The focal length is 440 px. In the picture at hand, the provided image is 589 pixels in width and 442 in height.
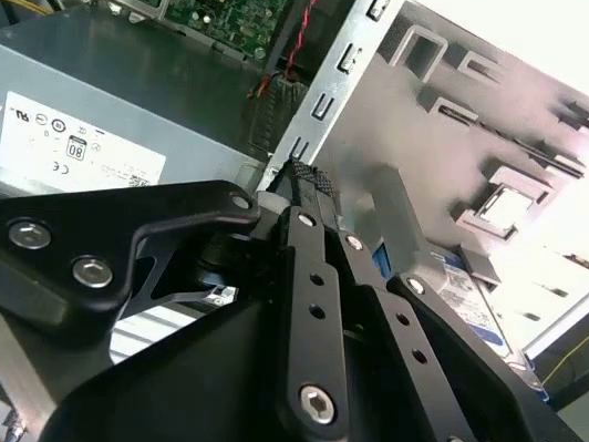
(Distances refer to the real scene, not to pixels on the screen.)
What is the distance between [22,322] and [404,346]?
0.229 ft

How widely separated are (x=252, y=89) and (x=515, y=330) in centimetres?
41.0

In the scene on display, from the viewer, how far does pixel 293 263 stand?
0.099 meters

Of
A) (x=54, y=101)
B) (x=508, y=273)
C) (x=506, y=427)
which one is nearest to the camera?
(x=506, y=427)

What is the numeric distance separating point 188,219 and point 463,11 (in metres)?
0.307

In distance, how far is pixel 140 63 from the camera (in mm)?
237

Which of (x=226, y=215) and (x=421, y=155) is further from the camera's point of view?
(x=421, y=155)

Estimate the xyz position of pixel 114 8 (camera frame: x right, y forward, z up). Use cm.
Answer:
(-11.8, 27.7, 14.0)

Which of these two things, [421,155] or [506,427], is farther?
[421,155]

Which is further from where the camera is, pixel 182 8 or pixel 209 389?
pixel 182 8

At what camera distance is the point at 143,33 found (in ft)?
0.908

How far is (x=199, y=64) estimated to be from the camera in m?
0.280

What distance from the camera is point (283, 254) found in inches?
4.07

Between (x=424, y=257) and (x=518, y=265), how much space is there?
0.230 m

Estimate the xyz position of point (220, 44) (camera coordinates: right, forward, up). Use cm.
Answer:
(-5.4, 31.6, 12.9)

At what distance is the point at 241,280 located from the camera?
11.5 centimetres

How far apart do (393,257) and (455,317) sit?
7.02 inches

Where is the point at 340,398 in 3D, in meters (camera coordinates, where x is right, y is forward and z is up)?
(0.007, 0.070, -0.028)

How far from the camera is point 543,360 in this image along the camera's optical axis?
5.742ft

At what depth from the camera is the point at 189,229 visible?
10.0 cm

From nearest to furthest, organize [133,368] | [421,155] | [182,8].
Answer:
1. [133,368]
2. [182,8]
3. [421,155]

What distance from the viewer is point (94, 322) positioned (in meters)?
0.070

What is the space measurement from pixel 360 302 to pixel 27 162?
190mm
